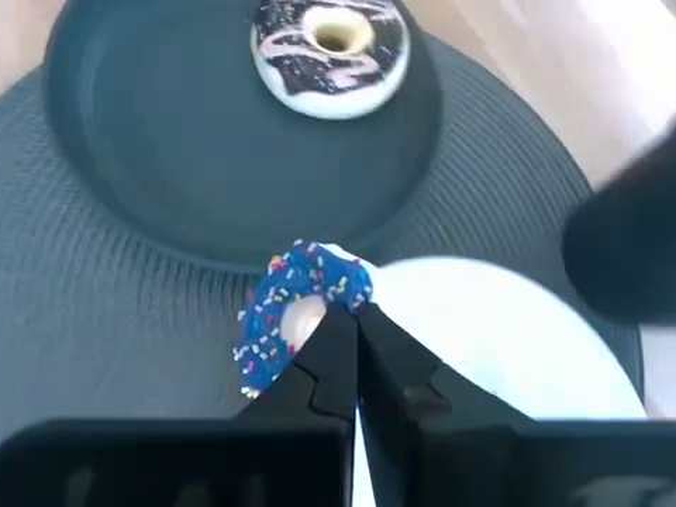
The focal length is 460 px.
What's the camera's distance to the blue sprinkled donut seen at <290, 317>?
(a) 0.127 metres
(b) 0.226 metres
a
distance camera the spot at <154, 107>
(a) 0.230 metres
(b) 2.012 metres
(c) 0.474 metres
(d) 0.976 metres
a
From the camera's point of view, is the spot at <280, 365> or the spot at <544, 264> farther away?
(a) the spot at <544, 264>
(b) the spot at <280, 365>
a
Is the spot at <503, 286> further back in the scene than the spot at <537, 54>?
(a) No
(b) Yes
a
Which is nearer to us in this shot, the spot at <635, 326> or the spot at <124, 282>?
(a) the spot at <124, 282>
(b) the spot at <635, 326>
a
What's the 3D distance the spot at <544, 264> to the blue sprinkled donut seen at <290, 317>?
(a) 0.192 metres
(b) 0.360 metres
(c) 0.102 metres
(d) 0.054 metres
a
